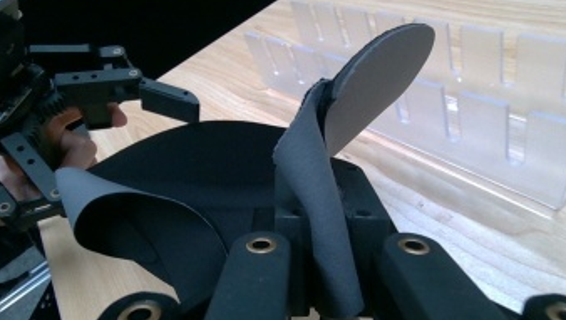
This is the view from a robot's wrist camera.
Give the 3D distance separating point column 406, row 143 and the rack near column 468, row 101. 7.6 cm.
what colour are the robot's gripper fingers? black
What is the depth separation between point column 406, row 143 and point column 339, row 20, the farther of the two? 6.5 cm.
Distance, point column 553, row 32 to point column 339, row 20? 18.9 cm.
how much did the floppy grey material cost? can't tell from the photo
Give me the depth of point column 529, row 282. 18.6 cm.
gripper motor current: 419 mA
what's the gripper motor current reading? 419 mA
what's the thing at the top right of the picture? it's a clear plastic rack with slots cut into it.
